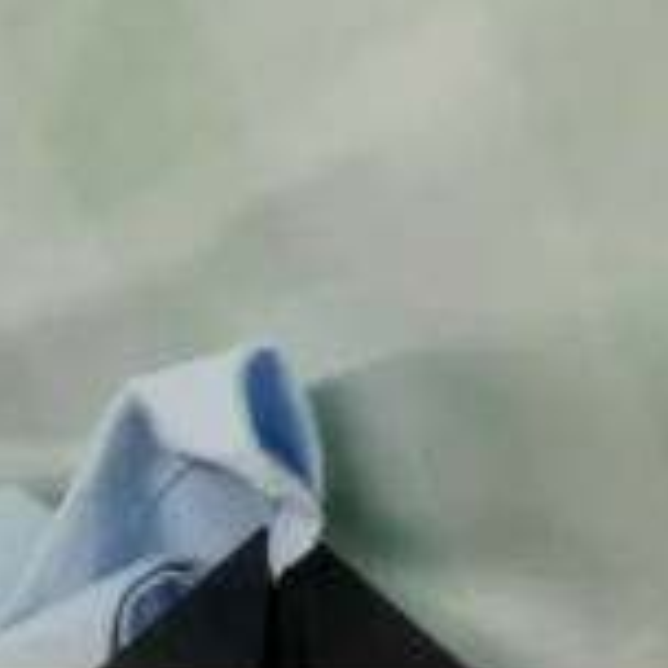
Comparing the point at (x=476, y=331) and the point at (x=547, y=164), the more distant object is the point at (x=476, y=331).
Along the camera's viewing axis, the point at (x=261, y=120) is 15.8cm out.
The distance from the point at (x=547, y=164) to the point at (x=261, y=120) is 4.7cm.
When the point at (x=555, y=547) and the point at (x=116, y=243) are compared by camera distance, the farther is the point at (x=116, y=243).
The depth of the point at (x=397, y=68) is 14.1cm.
The image puts the point at (x=296, y=257) at a depth of 16.9cm.
